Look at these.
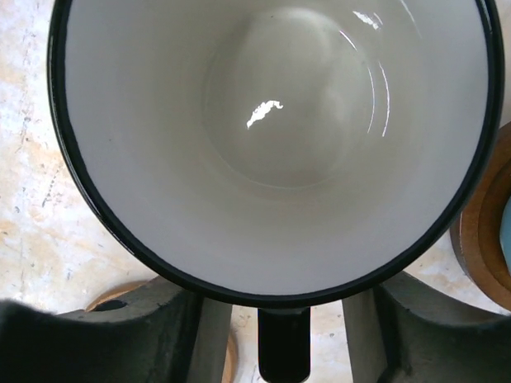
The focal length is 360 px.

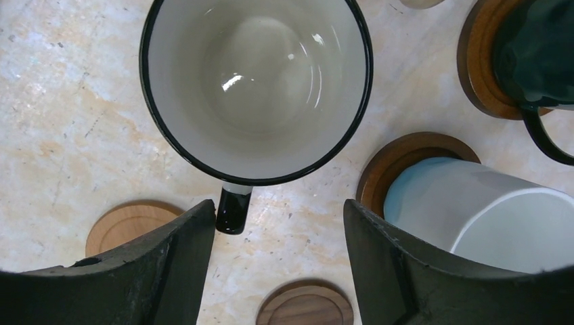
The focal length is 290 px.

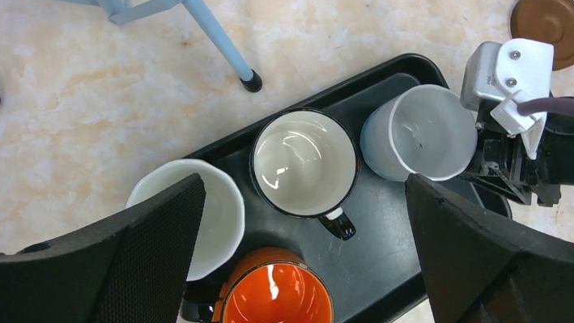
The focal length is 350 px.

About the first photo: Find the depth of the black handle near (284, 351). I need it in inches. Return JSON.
{"answer_in": 4.1}
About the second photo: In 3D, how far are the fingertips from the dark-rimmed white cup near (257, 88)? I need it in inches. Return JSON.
{"answer_in": 3.7}
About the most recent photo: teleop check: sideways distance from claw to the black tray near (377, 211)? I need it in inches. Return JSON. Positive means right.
{"right_in": 3.1}
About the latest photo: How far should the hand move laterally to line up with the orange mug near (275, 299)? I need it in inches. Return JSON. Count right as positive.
{"right_in": -1.1}
